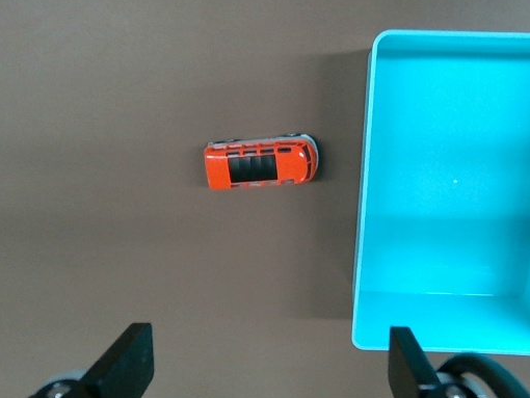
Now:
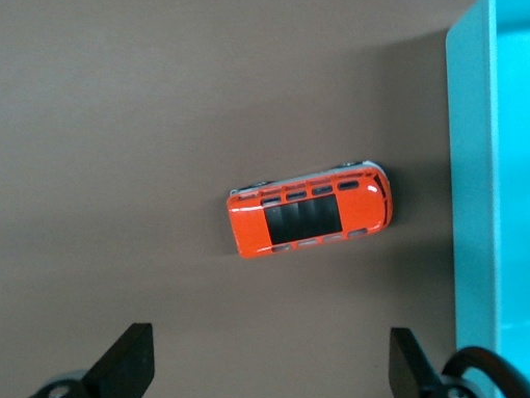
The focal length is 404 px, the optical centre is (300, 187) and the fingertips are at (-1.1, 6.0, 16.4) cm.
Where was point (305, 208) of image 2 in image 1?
[255, 161]
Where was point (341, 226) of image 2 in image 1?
[277, 176]
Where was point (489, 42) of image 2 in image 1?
[371, 76]
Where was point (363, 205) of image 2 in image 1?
[292, 164]
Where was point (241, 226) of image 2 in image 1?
[212, 168]
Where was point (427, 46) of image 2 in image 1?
[355, 59]
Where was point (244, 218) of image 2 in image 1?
[214, 163]
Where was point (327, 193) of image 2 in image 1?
[270, 153]
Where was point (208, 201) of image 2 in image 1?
[191, 147]
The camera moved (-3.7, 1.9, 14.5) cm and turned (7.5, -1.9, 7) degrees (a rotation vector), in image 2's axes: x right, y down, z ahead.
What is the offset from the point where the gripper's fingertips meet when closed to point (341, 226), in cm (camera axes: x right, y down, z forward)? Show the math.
Same point in image 1: (277, 176)
Lens distortion: small
Corrected for the turn = (277, 176) rotated by (-7.5, 1.9, -7) degrees = (292, 231)
Disparity in x = 292 - 341 = -49 px
Pixels from centre = 292 - 300 = -8 px
Depth = (focal length × move right - pixels from centre × move ahead) / disparity = (404 × (-3.7) - (-8) × 14.5) / (-49) = (-1494.8 - (-116)) / (-49) = -1378.8 / (-49) = 28.1 cm
Right of the camera = (x - centre x) × depth / focal length = (341 - 300) × 28.1 / 404 = 2.9 cm
Down from the camera = (y - centre y) × depth / focal length = (226 - 187) × 28.1 / 404 = 2.7 cm
From the fingertips = (right, down, depth) - fingertips = (2.9, 2.7, 28.1) - (-1.1, 6.0, 16.4) = (4.0, -3.3, 11.7) cm
Between the fingers? no
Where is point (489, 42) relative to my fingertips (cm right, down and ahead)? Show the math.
Same point in image 1: (371, 76)
Lens distortion: small
Corrected for the turn = (371, 76) rotated by (-7.5, 1.9, -7) degrees = (372, 122)
Disparity in x = 372 - 489 = -117 px
Pixels from centre = 372 - 300 = 72 px
Depth = (focal length × move right - pixels from centre × move ahead) / disparity = (404 × (-3.7) - 72 × 14.5) / (-117) = (-1494.8 - 1044) / (-117) = -2538.8 / (-117) = 21.7 cm
Right of the camera ≈ 10.2 cm
Down from the camera ≈ -7.9 cm
From the fingertips = (right, down, depth) - fingertips = (10.2, -7.9, 21.7) - (-1.1, 6.0, 16.4) = (11.3, -13.9, 5.3) cm
Between the fingers? no
